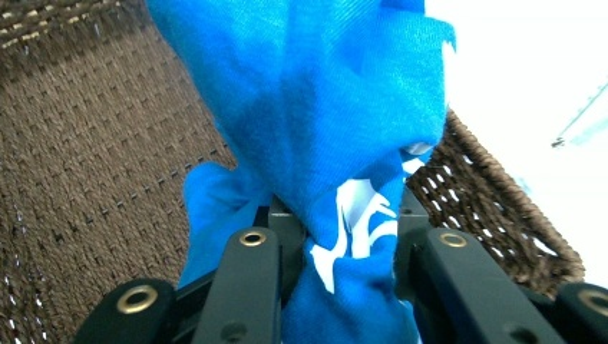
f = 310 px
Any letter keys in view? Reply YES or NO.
NO
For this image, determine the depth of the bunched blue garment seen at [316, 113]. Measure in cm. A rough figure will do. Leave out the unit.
7
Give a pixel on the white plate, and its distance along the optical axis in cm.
can't see any white plate
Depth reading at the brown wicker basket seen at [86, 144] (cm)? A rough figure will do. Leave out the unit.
26
